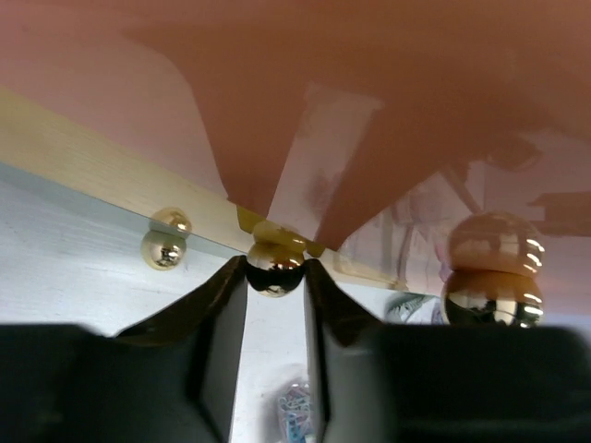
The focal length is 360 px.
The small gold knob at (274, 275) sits 5.5 inches from the camera.
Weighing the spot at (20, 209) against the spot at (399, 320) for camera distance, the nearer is the spot at (20, 209).
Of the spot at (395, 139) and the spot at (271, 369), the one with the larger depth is the spot at (271, 369).
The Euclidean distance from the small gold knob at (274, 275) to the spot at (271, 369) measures 9.0 inches.
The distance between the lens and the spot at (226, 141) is 3.1 inches.
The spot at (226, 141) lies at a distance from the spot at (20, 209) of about 6.6 inches.
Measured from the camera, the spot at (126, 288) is 9.1 inches away.
